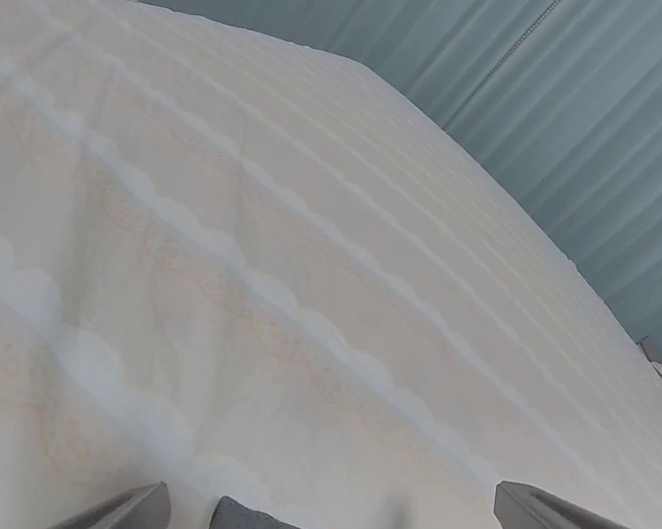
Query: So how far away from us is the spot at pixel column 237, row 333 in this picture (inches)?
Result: 5
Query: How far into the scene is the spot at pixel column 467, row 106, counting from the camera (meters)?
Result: 1.25
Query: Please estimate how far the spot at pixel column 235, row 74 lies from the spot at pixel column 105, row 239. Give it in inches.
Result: 11
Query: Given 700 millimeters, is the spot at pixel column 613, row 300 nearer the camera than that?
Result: No
